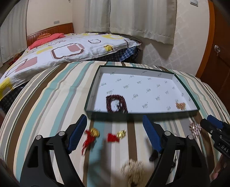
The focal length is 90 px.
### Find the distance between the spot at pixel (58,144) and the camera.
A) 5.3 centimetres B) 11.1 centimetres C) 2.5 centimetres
A)

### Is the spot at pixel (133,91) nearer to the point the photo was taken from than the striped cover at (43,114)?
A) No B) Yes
A)

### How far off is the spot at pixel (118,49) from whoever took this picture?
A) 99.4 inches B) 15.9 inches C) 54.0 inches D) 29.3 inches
D)

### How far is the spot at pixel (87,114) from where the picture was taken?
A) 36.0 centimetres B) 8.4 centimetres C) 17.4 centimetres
C)

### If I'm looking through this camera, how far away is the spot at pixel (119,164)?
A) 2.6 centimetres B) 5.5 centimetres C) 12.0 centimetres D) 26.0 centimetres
C)

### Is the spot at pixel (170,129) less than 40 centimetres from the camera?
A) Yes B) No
A)

